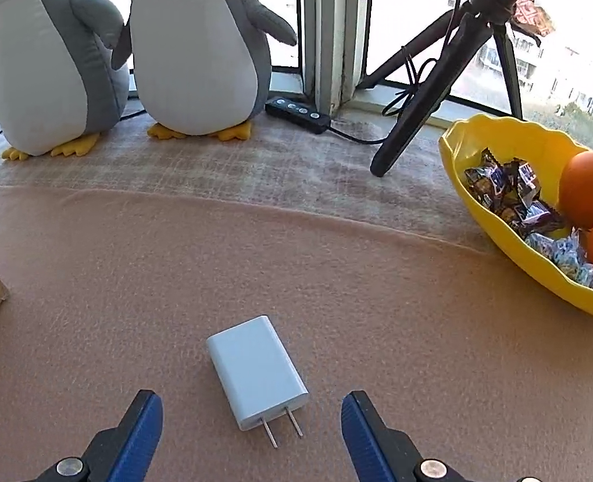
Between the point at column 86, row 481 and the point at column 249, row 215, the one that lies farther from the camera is the point at column 249, row 215.
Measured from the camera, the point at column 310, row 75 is 35 cm away.
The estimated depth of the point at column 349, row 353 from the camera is 19 cm.
